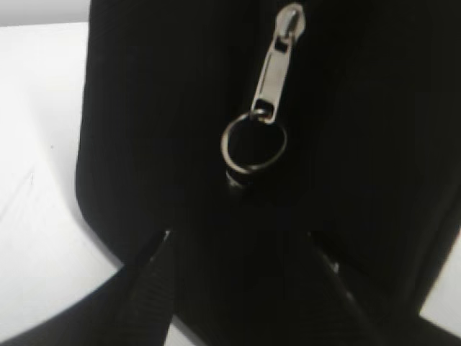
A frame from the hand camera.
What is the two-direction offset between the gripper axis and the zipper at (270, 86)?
1.0 cm to the right / 5.7 cm up
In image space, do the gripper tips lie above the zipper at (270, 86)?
no
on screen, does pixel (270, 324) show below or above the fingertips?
below
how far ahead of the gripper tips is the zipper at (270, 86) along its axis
1.7 cm
